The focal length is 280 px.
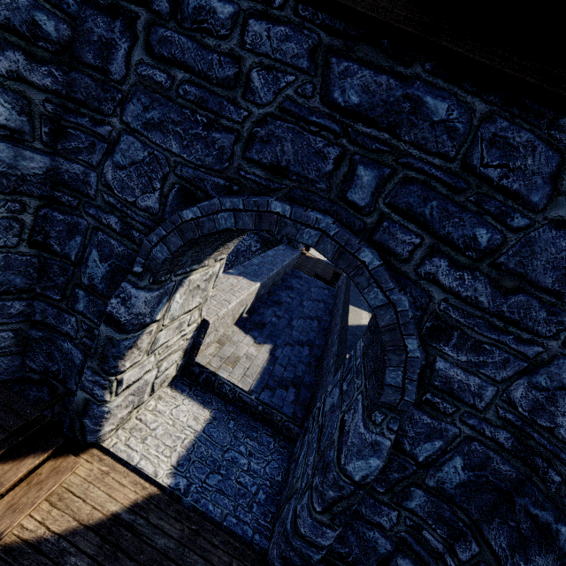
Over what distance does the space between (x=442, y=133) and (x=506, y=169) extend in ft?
1.87

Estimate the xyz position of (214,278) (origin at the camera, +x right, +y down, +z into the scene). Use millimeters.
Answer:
(-1232, -87, 5086)

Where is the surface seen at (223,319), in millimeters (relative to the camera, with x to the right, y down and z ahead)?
(-1365, 839, 6473)

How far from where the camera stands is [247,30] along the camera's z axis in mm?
2436

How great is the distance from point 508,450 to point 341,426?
1685 millimetres

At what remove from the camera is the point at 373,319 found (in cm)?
431

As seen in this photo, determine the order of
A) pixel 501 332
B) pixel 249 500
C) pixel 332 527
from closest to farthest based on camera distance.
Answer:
pixel 501 332
pixel 332 527
pixel 249 500

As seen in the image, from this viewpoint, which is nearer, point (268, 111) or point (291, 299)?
point (268, 111)

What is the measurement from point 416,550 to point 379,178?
4.17 m

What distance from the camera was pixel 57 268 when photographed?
3566mm

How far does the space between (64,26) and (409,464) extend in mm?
5555

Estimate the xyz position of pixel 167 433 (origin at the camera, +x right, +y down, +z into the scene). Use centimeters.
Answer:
(-198, 258, 485)

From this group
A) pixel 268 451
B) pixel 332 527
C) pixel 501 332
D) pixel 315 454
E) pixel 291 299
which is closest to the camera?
pixel 501 332

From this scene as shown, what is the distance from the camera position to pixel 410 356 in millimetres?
2697

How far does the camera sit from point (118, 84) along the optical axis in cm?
283

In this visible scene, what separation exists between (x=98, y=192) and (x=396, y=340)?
356cm

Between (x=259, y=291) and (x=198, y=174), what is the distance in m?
6.42

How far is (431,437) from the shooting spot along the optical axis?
117 inches

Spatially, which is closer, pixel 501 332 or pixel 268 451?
pixel 501 332

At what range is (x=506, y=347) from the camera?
2.57m

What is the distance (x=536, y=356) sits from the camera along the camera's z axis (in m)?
2.53

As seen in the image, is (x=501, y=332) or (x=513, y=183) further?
(x=501, y=332)

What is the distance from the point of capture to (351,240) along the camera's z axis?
101 inches
